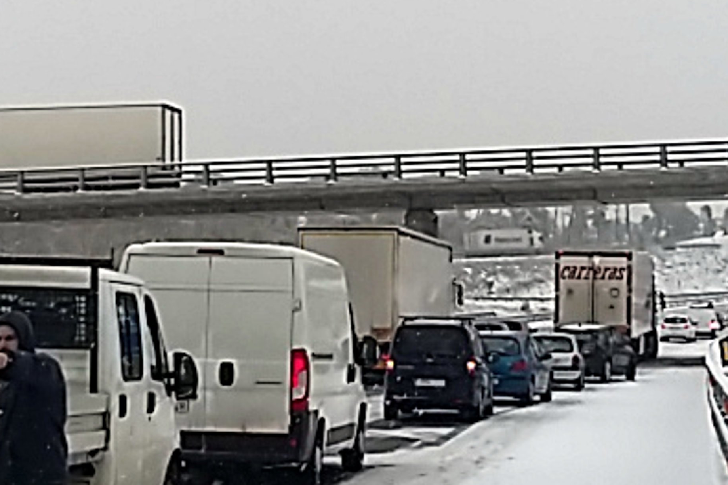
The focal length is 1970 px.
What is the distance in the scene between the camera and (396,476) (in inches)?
861

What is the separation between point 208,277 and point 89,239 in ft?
153

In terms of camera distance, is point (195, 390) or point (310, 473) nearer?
point (195, 390)

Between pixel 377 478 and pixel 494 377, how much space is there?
15882 millimetres

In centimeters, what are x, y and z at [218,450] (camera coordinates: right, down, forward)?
(-139, 199, 1876)

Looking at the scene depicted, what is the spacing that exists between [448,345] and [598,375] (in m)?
21.5

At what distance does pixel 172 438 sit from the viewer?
14559mm

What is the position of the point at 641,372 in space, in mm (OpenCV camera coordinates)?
(8456, 3979, 60794)

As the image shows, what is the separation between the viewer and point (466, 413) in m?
32.2

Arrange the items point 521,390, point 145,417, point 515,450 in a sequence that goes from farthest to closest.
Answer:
point 521,390
point 515,450
point 145,417

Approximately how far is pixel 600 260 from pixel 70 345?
148 ft

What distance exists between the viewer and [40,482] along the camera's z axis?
30.6 ft

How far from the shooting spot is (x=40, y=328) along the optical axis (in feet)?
43.2

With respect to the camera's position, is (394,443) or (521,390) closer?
(394,443)

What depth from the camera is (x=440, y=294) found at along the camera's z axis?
4620 cm

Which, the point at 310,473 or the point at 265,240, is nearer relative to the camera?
the point at 310,473

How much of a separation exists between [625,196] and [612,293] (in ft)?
19.7

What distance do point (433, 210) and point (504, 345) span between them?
25536mm

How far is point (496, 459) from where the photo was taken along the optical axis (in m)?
24.3

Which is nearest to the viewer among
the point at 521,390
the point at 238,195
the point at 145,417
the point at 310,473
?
the point at 145,417

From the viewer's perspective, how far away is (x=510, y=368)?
37851 mm

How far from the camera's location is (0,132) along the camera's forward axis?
208ft

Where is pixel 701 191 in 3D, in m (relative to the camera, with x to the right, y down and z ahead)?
(10.50, -1.58, 62.23)
